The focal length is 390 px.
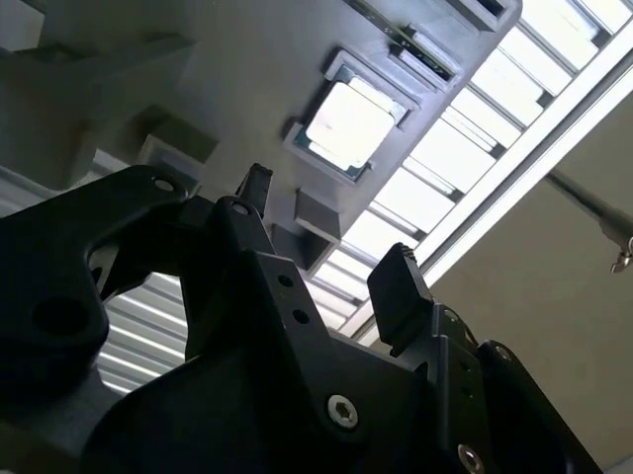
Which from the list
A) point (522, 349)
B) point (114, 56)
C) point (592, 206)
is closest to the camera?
point (114, 56)

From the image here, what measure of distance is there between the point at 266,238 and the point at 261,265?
0.02 metres

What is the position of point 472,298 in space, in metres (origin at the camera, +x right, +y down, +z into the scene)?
(0.558, 0.223, 1.390)

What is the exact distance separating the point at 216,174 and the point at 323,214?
0.08 m

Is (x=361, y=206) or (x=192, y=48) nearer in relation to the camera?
(x=192, y=48)

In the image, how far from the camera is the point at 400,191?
276mm

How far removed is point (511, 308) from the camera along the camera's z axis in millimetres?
1415

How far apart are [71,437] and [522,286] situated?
151.9 cm

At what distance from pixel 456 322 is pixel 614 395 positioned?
6.978 feet

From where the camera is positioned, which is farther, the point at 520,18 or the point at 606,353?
the point at 606,353

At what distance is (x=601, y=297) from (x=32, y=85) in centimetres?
170.9

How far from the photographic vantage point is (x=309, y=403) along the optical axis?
0.06m

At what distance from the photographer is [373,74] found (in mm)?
219

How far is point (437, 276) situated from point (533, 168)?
0.343ft

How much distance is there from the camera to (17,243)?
6.5 cm

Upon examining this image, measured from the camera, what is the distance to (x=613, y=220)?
42.1cm

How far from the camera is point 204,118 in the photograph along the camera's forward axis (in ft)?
0.79

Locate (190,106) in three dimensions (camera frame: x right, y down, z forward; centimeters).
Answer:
(-7.6, -7.9, 23.6)

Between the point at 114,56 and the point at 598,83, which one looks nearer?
the point at 114,56

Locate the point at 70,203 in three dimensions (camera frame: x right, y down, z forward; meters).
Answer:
(-0.050, -0.007, 0.079)

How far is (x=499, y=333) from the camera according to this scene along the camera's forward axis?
148.6 centimetres

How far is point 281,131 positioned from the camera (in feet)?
0.81

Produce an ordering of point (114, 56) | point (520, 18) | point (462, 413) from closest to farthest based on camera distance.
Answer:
point (462, 413) < point (114, 56) < point (520, 18)
